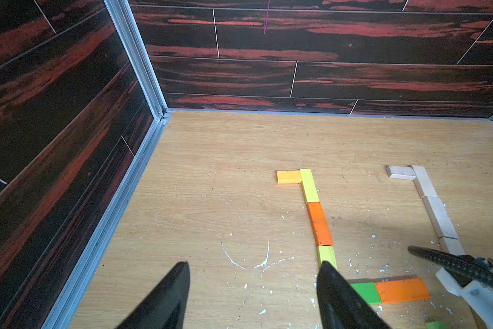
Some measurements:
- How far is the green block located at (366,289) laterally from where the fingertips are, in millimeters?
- It's 206 mm right.
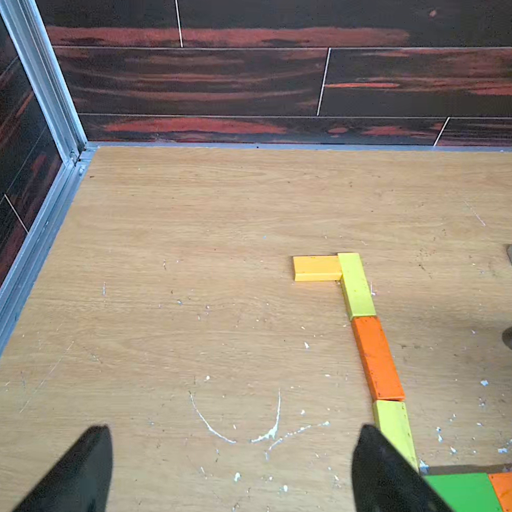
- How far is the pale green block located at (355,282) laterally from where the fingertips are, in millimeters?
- It's 165 mm right.
